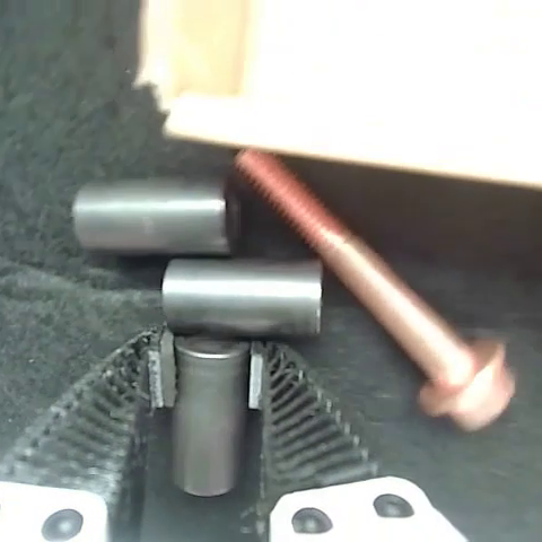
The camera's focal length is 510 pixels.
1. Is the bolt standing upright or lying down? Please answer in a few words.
Lying down
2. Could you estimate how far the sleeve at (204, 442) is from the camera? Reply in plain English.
Depth: 121 millimetres.
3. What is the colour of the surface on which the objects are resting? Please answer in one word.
Black
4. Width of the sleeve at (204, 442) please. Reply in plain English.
Around 17 millimetres, I'd say.
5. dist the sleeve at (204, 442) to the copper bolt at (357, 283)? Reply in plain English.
Just about 51 millimetres.
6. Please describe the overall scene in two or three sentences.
Three smooth metallic cylinders and a long flanged bolt lie on a dark, fabric-like surface. A pale, box-like object with a rough edge occupies the top of the view. The ribbed black fingers of a gripper, with white parts at their bases, extend in from the bottom.
